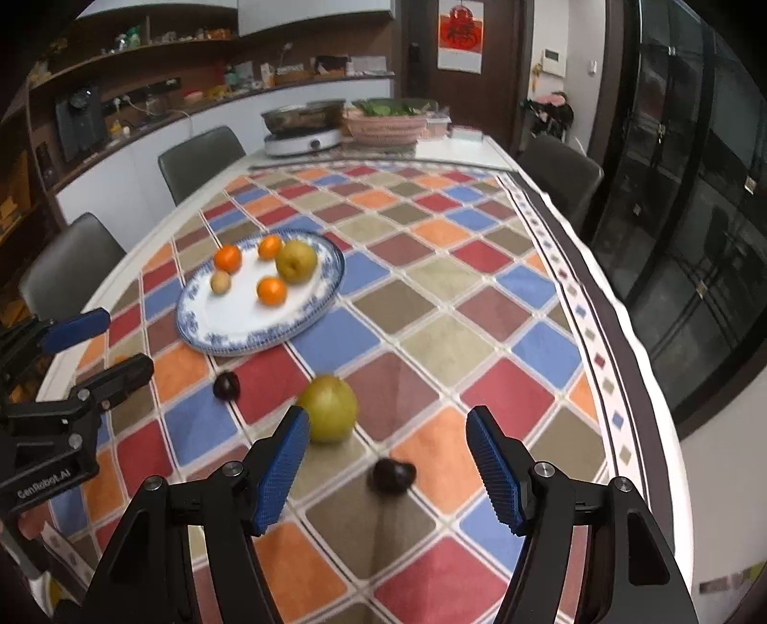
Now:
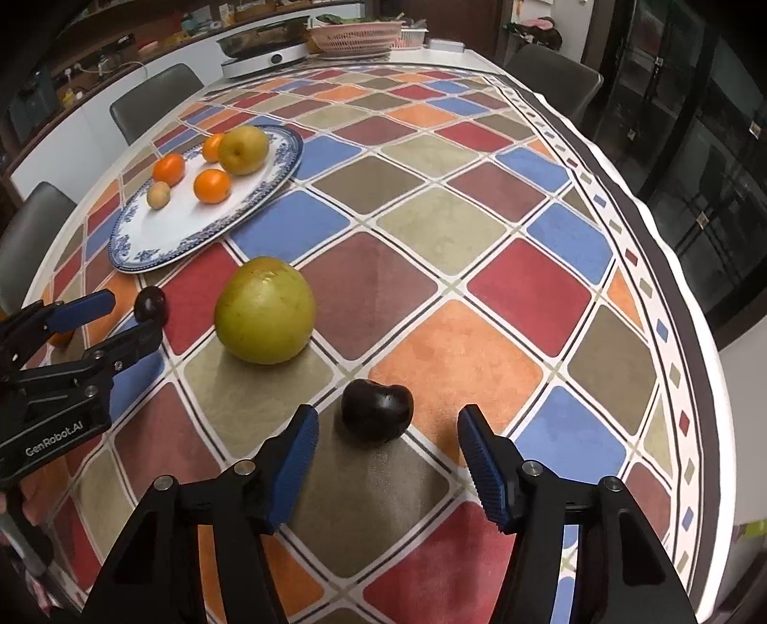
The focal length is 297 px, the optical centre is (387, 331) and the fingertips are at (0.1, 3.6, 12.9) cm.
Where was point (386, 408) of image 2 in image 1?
[399, 474]
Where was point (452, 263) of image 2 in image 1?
[451, 378]
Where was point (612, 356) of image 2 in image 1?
[566, 444]
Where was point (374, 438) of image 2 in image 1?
[389, 492]
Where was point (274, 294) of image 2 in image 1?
[335, 400]
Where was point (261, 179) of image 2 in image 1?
[311, 292]
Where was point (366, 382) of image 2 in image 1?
[388, 459]
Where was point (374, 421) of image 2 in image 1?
[391, 481]
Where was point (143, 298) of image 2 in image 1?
[222, 379]
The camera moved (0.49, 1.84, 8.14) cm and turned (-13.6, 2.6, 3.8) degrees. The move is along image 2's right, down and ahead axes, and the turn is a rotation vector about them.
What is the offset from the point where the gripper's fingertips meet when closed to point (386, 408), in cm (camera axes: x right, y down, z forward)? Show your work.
In image 1: (399, 474)
Lens distortion: too large to triangulate
Depth by eye ≈ 11.0 cm
Right of the camera = (x - centre x) × depth / focal length = (386 - 387) × 11.0 / 297 = 0.0 cm
Down from the camera = (y - centre y) × depth / focal length = (408 - 331) × 11.0 / 297 = 2.9 cm
From the fingertips = (right, down, depth) - fingertips = (0.0, 2.9, 11.0) - (0.1, 3.6, 12.9) = (-0.1, -0.7, -1.9) cm
Between the fingers? maybe
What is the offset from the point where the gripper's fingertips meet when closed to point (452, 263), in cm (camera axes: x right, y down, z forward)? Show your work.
In image 1: (451, 378)
Lens distortion: too large to triangulate
Depth by eye ≈ 17.2 cm
Right of the camera ≈ 3.9 cm
Down from the camera ≈ -4.1 cm
From the fingertips = (right, down, depth) - fingertips = (3.9, -4.1, 17.2) - (0.1, 3.6, 12.9) = (3.8, -7.7, 4.3) cm
Between the fingers? no
